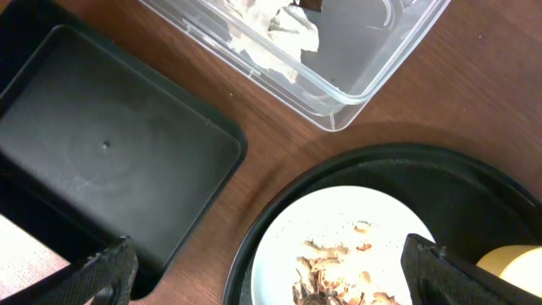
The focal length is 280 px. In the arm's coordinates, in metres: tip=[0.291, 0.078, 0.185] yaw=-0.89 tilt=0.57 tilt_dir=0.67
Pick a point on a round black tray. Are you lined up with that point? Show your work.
Round black tray: at (478, 212)
Spot straight below the gripper: (269, 207)
Offset right in the picture ≈ 0.223 m
Offset up in the picture ≈ -0.004 m
Picture right, in the arm's axes = (cos(yaw), sin(yaw)) = (cos(-0.89), sin(-0.89)) = (0.629, -0.777)
Picture up, in the arm's axes = (-sin(yaw), cos(yaw)) = (0.777, 0.629)
Move = offset right × picture right + offset up × picture up = 0.223 × (0.629, -0.777) + (-0.004) × (0.777, 0.629) = (0.137, -0.176) m
Target = tip + move = (0.291, 0.078) + (0.137, -0.176) = (0.428, -0.098) m
Length of the move = √(0.137² + (-0.176)²) = 0.223 m
Lined up (within 0.02 m)? 0.223 ≥ 0.02, so no
